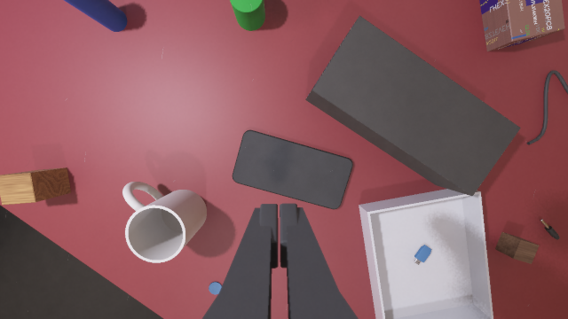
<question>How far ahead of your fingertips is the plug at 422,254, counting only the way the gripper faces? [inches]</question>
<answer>6.2 in.</answer>
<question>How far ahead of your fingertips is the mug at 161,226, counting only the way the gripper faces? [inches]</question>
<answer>6.8 in.</answer>
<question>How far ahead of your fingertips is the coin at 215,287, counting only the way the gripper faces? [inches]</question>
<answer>5.6 in.</answer>
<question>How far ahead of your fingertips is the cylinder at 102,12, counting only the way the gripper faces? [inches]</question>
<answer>10.3 in.</answer>
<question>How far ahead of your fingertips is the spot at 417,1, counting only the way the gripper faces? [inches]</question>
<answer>12.4 in.</answer>
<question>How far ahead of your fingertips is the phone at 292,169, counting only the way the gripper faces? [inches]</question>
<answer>8.3 in.</answer>
